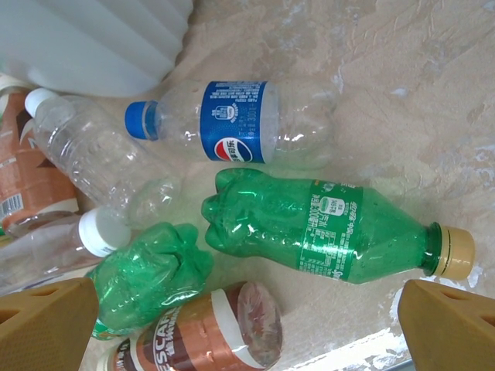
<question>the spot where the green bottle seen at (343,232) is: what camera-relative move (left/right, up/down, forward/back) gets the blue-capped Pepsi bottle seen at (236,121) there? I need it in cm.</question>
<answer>right 6.0, then down 6.7, then back 2.5</answer>
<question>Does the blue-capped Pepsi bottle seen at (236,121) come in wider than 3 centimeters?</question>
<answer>yes</answer>
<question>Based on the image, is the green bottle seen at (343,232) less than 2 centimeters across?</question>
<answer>no</answer>
